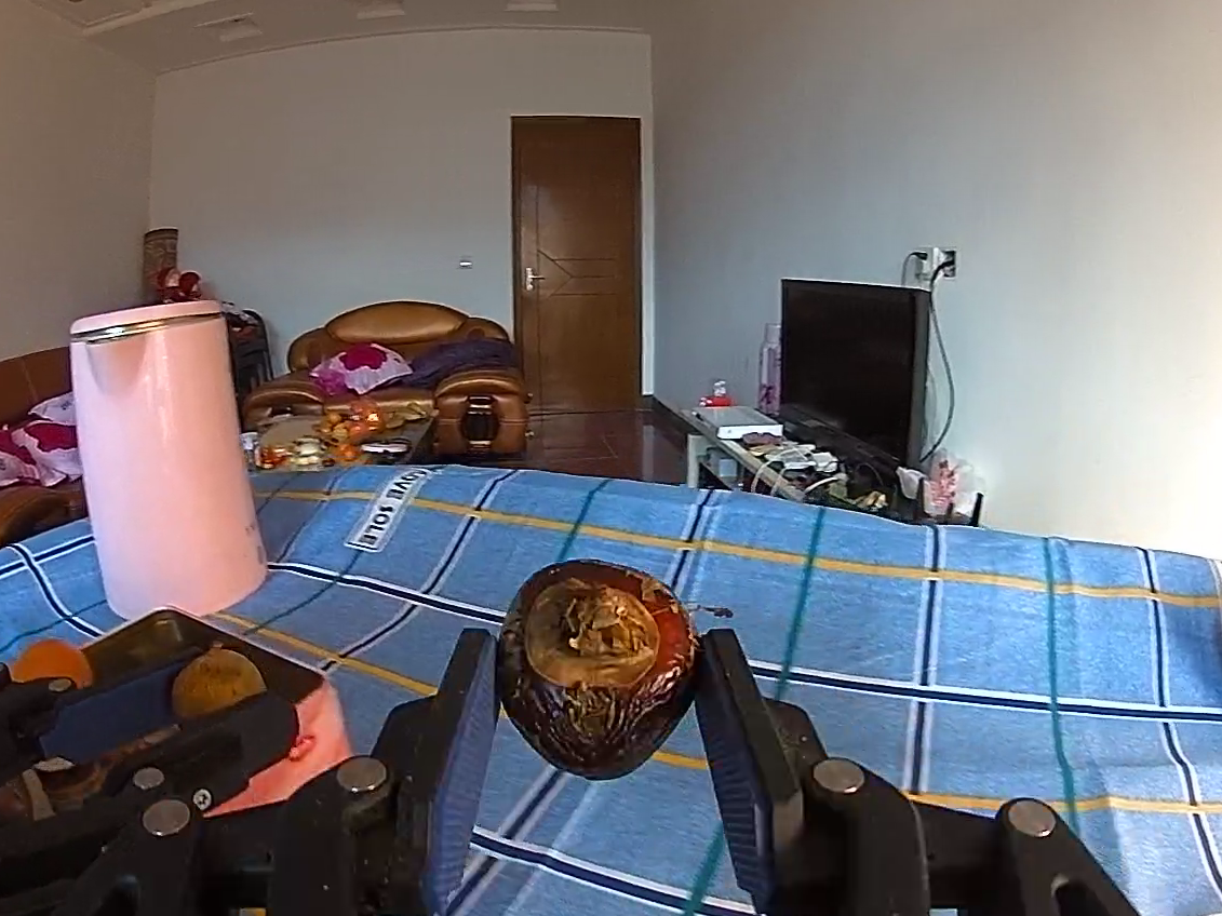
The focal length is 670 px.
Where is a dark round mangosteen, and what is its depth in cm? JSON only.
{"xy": [593, 665], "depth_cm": 10.9}
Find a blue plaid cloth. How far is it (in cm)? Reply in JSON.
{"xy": [977, 665], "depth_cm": 31.2}
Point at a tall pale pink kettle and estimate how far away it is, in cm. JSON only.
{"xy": [155, 402], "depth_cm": 36.3}
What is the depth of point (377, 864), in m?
0.068
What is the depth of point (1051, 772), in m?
0.235
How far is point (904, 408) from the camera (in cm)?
148.9
